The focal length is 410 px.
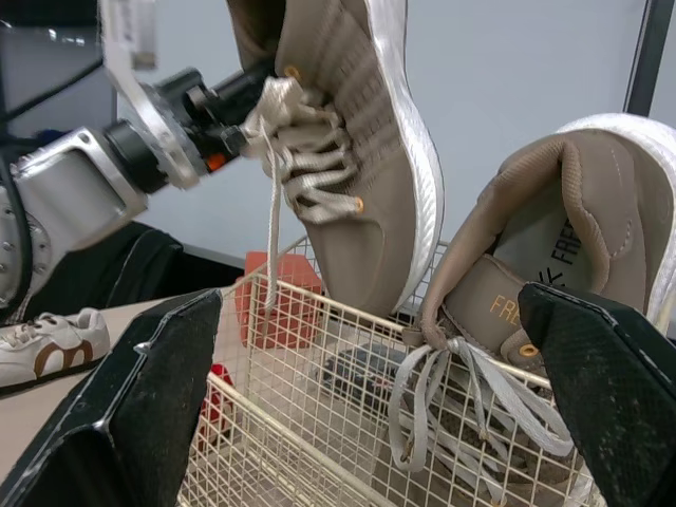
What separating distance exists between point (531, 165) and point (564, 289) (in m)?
0.084

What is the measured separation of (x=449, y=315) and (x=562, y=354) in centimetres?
10.5

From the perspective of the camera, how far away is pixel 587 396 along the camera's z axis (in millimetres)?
76

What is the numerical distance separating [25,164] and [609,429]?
263 mm

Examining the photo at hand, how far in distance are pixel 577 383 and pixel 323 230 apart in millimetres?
168

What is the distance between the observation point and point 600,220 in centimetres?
14.5

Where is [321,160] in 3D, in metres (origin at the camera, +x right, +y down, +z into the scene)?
(-0.008, -0.051, 0.215)

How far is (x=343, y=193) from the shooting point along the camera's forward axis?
0.221 m

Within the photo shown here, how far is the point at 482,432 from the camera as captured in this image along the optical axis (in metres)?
0.182

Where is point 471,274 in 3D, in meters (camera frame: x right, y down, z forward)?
(0.062, 0.008, 0.191)

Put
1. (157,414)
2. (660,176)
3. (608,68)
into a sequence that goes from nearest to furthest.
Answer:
(157,414), (660,176), (608,68)

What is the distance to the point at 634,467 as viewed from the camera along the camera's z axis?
6.4cm

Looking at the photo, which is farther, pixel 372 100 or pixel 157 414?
pixel 372 100

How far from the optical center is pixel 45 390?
436 mm

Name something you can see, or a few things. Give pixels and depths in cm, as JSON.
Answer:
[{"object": "big tan shoe", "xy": [348, 138], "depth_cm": 21.3}]

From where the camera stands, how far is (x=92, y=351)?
47.8cm

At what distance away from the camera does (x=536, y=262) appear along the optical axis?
197 millimetres

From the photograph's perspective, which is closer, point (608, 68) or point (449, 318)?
point (449, 318)
